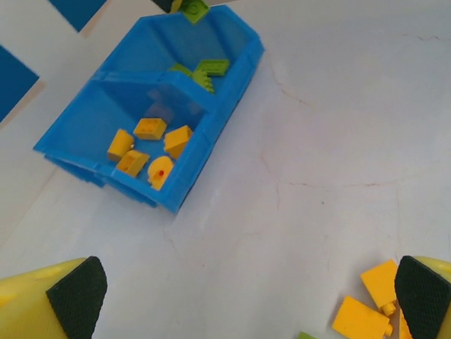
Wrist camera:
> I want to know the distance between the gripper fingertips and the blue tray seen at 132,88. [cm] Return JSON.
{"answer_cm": 42.4}
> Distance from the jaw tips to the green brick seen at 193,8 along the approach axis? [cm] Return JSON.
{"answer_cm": 37.1}
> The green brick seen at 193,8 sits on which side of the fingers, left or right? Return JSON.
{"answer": "left"}
